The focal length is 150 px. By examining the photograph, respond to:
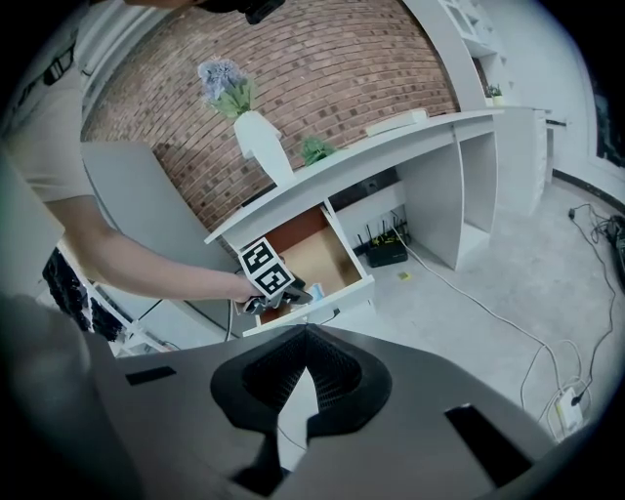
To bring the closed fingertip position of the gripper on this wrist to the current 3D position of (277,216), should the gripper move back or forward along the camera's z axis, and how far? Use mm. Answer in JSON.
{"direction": "forward", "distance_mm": 287}

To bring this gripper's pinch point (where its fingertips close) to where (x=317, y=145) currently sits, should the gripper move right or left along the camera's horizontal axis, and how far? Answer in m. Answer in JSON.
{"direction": "right", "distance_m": 0.034}

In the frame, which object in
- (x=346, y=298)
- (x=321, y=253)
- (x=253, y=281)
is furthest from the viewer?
(x=321, y=253)

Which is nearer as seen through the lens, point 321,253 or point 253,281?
point 253,281

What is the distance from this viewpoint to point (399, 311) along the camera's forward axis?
2.138ft

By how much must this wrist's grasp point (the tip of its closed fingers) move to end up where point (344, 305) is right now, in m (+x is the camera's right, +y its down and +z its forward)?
(0.078, 0.064, 0.199)

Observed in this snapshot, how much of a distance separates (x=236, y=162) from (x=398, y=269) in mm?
1170

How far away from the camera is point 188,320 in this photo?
0.504m

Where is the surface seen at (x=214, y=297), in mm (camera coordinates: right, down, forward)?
(-170, 81, 227)

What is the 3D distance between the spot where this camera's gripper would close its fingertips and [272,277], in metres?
0.155

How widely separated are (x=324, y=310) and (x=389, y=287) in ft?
2.164

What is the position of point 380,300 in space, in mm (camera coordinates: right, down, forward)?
(383, 273, 756)

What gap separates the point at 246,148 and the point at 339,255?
62.2 centimetres

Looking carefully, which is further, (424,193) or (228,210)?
(228,210)

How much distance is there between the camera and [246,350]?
6.8 cm

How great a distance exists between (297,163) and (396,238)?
838 mm

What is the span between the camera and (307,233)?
0.527 meters

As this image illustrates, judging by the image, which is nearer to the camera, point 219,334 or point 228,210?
point 219,334

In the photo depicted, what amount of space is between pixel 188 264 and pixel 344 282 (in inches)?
28.73

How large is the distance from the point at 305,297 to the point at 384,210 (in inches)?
31.00

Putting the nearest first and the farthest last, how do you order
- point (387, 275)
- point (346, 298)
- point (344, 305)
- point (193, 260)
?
1. point (346, 298)
2. point (344, 305)
3. point (193, 260)
4. point (387, 275)

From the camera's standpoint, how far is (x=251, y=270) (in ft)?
0.774

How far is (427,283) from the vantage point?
670 millimetres

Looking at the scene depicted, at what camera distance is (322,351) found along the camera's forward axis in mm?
85

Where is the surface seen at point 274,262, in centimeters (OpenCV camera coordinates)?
(-6.0, 1.9, 24.2)

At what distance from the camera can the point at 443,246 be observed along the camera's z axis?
2.127 feet

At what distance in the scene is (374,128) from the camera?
460 millimetres
